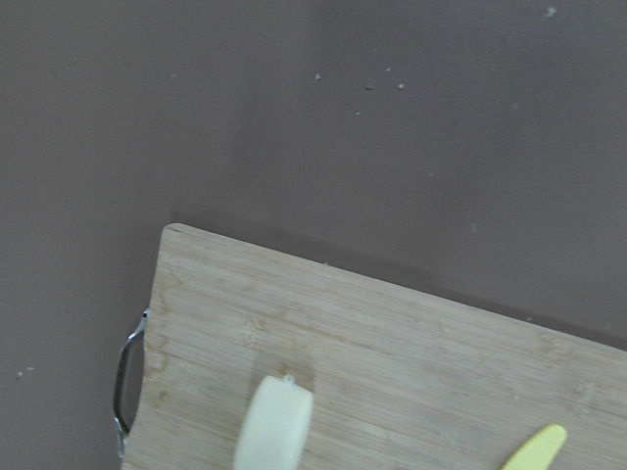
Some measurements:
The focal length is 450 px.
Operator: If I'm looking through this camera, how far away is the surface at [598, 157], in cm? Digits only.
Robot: 25.6
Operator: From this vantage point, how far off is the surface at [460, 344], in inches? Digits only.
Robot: 10.5
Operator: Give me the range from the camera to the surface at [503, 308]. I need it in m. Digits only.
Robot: 0.276
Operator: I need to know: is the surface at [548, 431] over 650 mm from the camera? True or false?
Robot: false
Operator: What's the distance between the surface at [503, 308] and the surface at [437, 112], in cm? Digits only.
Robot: 12.5
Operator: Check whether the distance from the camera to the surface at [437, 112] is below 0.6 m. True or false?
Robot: true
